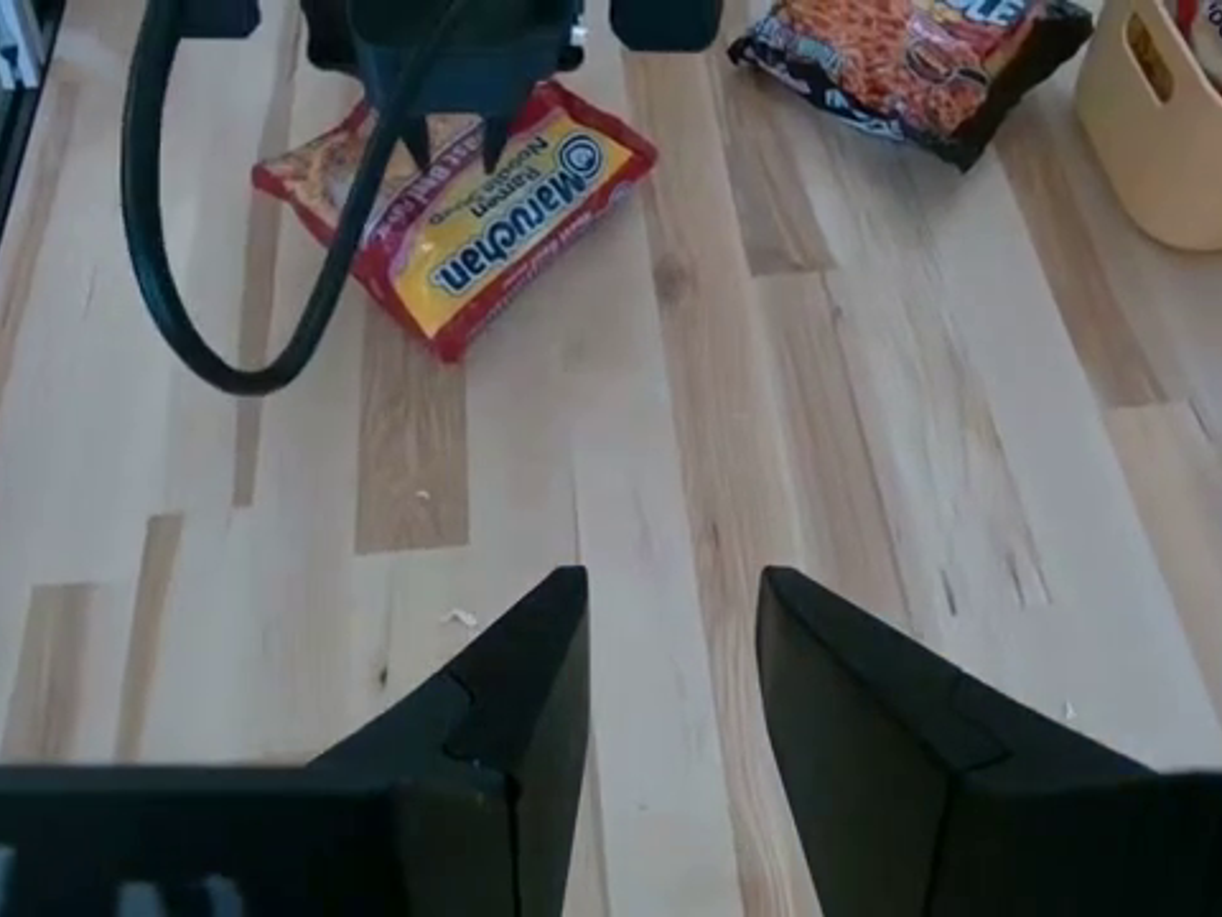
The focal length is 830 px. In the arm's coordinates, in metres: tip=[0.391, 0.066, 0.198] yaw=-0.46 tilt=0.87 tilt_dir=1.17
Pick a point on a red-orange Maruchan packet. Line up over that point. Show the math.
Red-orange Maruchan packet: pixel (472, 227)
Where the gripper would land: (665, 803)
Gap right in the picture ~ -0.074 m
Gap up in the picture ~ 0.222 m
Picture right, in the arm's axes = (cos(yaw), sin(yaw)) = (cos(-0.46), sin(-0.46)) = (0.896, -0.444)
Picture up, in the arm's axes = (-sin(yaw), cos(yaw)) = (0.444, 0.896)
Move = gap right * picture right + gap up * picture up = -0.074 * (0.896, -0.444) + 0.222 * (0.444, 0.896) = (0.032, 0.232) m
Goal = tip + move = (0.391, 0.066) + (0.032, 0.232) = (0.423, 0.298) m
Length of the move = sqrt(0.032**2 + 0.232**2) = 0.234 m
Lined up to begin with (within 0.02 m)? 0.234 >= 0.02, so no
